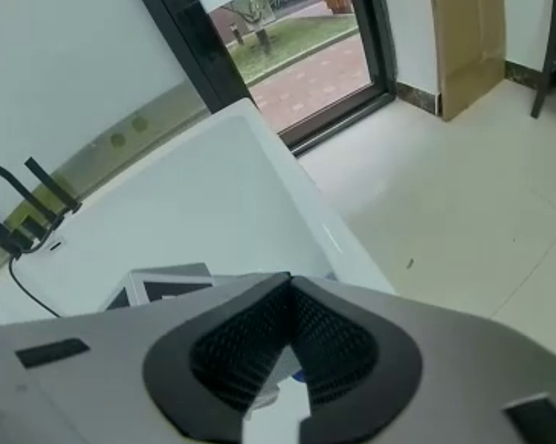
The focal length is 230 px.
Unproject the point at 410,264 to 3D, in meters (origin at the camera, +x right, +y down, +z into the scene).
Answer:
(0.404, 0.147, 0.664)

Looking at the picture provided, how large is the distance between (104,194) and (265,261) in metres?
0.484

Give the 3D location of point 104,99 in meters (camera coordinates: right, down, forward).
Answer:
(-0.725, -0.454, 0.739)

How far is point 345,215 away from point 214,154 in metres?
0.550

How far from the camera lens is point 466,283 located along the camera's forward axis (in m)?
0.551

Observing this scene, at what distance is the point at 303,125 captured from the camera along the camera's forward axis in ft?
3.559

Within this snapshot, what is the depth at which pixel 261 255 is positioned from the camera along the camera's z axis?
0.724 meters

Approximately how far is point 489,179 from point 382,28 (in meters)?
0.819

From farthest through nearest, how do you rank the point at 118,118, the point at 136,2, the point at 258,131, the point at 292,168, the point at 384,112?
the point at 384,112, the point at 118,118, the point at 136,2, the point at 258,131, the point at 292,168

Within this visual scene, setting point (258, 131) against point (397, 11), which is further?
point (397, 11)

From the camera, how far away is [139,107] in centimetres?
81.5

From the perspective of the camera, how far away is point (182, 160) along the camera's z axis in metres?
0.496

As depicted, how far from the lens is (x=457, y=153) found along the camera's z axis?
0.739 metres

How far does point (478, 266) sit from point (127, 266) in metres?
1.027

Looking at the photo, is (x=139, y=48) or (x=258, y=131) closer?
(x=258, y=131)

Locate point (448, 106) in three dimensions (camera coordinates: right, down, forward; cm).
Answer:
(76.1, -48.3, 77.6)

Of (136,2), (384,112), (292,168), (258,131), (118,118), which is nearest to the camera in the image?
(292,168)

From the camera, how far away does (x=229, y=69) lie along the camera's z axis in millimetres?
790

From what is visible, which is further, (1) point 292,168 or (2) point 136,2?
(2) point 136,2

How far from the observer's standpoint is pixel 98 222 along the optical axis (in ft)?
1.777

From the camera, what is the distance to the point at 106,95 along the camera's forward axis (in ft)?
2.389

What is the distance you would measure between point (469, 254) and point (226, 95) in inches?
42.05

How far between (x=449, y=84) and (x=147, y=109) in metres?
1.314
